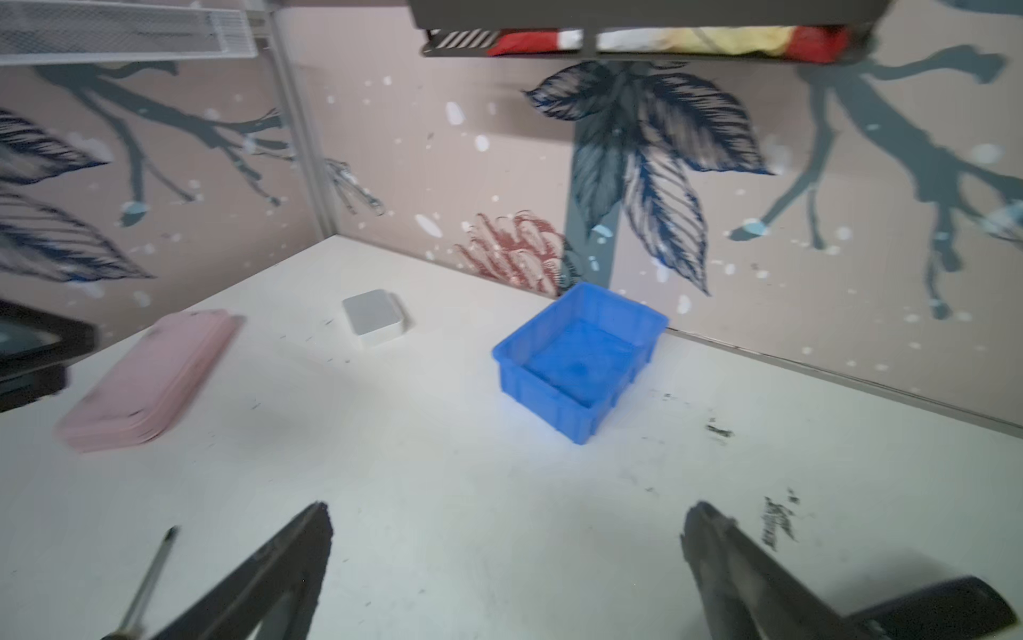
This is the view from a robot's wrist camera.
which farther the screwdriver at (x=144, y=594) vs the pink case at (x=144, y=392) - The pink case.
the blue bin at (x=573, y=356) width - 0.139 m.
the blue bin at (x=573, y=356) camera depth - 0.482 m.
